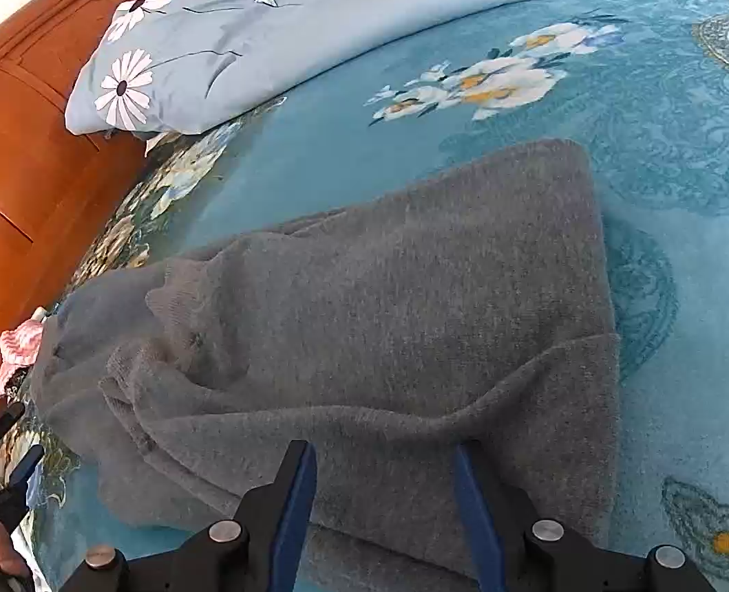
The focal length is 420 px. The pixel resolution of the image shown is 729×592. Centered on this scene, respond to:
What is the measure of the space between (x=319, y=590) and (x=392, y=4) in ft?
1.853

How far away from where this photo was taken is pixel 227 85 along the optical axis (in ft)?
1.974

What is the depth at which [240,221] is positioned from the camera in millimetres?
366

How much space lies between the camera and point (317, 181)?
332 mm

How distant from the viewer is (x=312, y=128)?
0.414 m

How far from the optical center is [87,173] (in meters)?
0.773

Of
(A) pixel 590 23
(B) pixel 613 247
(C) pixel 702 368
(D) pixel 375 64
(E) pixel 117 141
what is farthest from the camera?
(E) pixel 117 141

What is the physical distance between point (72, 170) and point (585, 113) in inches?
37.53

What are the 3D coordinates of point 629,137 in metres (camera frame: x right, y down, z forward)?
(0.137, -0.088, 0.181)

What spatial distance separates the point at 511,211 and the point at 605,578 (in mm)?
125

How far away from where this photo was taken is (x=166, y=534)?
0.191 meters

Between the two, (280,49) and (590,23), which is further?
(280,49)

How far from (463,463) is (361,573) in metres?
0.055

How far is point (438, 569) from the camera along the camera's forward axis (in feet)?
0.344

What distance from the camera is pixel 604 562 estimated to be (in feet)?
0.200

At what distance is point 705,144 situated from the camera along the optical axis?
0.490 feet

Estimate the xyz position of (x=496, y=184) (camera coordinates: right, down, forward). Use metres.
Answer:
(0.052, -0.046, 0.161)

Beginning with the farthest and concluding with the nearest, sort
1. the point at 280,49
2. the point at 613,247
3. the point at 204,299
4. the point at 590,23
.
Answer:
1. the point at 280,49
2. the point at 590,23
3. the point at 204,299
4. the point at 613,247

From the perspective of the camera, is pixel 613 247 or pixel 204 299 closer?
pixel 613 247

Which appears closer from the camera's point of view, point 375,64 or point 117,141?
point 375,64

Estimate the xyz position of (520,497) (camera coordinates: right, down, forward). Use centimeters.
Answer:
(3.6, 4.5, 8.3)

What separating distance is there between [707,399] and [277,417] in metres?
0.152

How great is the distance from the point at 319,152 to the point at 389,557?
1.098 feet
